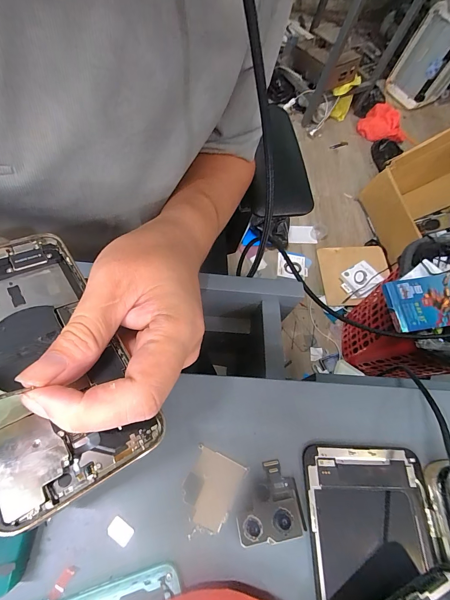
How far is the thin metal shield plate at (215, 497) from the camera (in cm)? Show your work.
Edges: (224, 455), (189, 538)
True size ≈ 5.1 cm
Apparent size = √((224 − 189)² + (538 − 455)²) = 90 px
Focal length ≈ 290 px
Distance from the camera = focal length × true size / apparent size = 290 × 5.1 / 90 = 16.4 cm
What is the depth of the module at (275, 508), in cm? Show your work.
Edges: (271, 460), (271, 543)
True size ≈ 4.7 cm
Apparent size = 543 − 460 = 83 px
Distance from the camera = focal length × true size / apparent size = 290 × 4.7 / 83 = 16.4 cm
